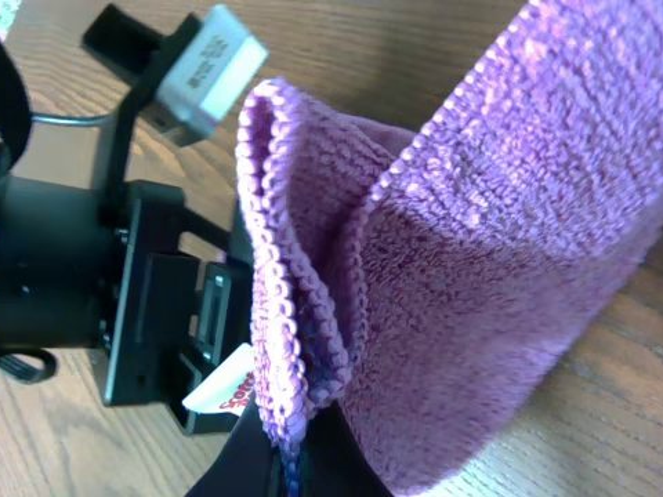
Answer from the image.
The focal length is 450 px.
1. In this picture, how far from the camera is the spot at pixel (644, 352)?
Looks like 169 millimetres.
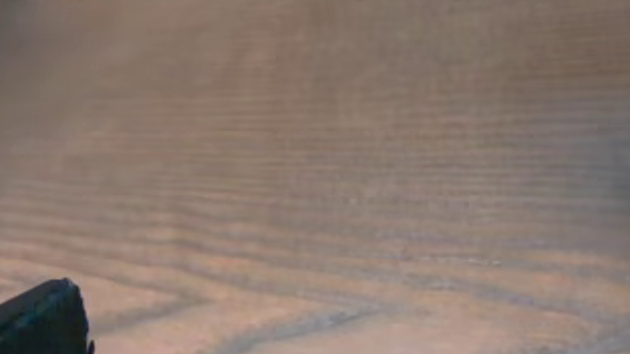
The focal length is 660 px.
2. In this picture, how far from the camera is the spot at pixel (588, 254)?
Looks like 244 millimetres.
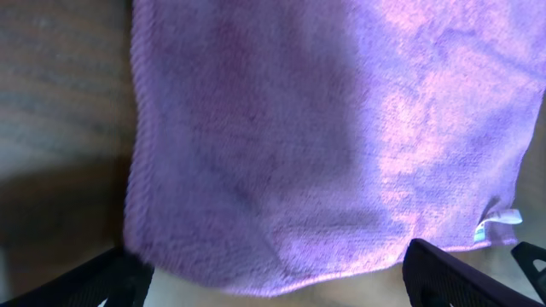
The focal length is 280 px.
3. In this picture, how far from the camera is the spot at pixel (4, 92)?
Looks like 74 millimetres.
